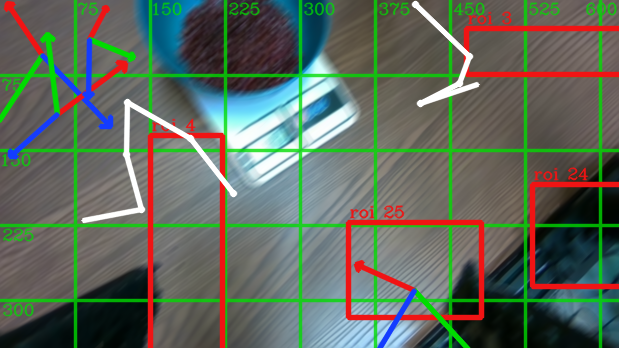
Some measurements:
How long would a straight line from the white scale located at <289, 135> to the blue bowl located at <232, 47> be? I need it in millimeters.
110mm.
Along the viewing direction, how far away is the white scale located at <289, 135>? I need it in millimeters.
360mm.
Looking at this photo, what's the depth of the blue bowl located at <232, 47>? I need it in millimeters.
323mm.
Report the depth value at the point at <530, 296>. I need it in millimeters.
383mm.
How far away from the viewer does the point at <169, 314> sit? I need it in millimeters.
333mm.
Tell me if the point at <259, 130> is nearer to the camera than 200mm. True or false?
False.
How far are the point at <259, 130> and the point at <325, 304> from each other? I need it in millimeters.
212mm.
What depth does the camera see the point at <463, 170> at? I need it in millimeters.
412mm.
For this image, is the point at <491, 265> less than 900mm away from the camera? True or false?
True.
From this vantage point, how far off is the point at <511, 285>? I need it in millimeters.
383mm.
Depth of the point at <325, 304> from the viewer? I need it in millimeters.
362mm.
